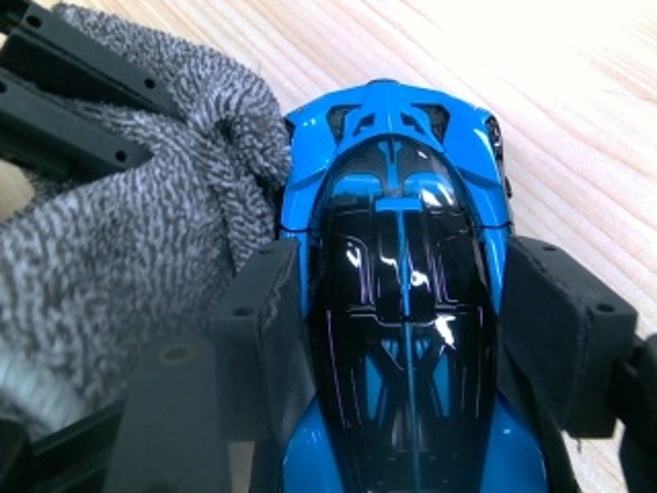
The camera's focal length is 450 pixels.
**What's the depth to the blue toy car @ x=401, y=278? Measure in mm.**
86 mm from the camera.

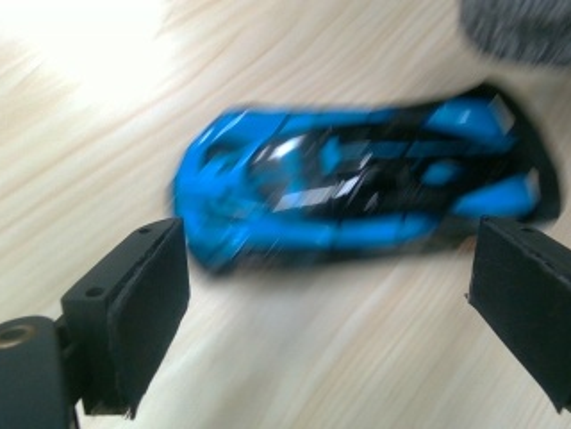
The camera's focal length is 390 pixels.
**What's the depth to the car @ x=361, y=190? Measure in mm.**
145 mm from the camera.

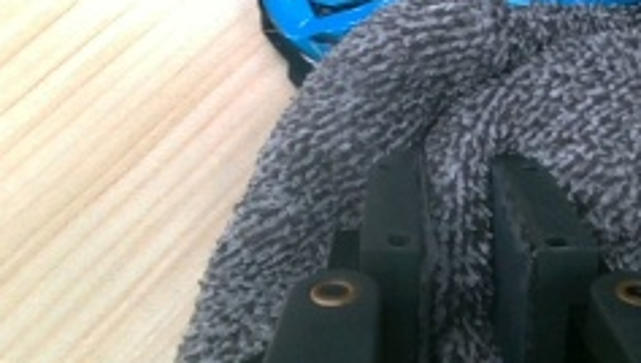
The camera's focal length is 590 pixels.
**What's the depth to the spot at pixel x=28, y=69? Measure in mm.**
171 mm from the camera.

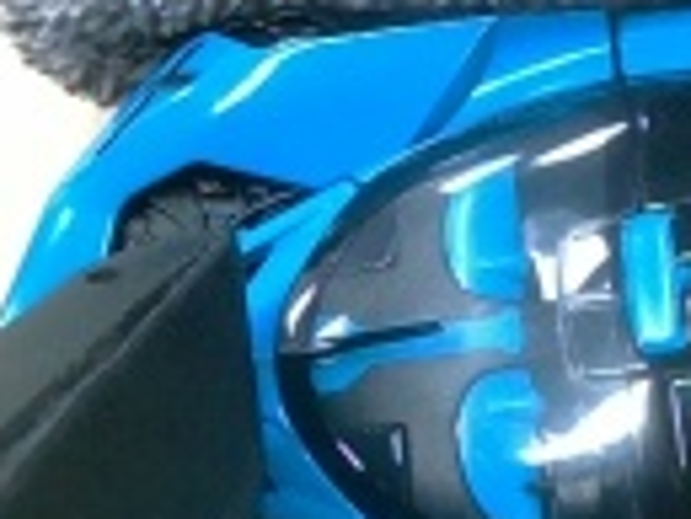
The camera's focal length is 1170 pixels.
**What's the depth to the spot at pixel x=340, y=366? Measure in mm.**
105 mm from the camera.

